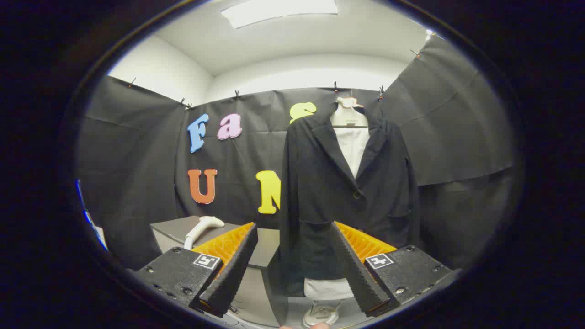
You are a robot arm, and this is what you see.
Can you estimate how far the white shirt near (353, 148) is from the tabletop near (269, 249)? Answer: 448 millimeters
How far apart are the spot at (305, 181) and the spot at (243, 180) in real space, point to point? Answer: 642 millimeters
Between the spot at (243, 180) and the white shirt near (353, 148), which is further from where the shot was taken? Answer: The spot at (243, 180)
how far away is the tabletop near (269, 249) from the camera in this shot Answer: 395 millimeters
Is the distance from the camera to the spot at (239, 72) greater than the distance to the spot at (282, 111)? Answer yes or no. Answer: Yes
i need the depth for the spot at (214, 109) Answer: 1036 millimeters
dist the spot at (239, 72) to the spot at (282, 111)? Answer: 1150 millimeters
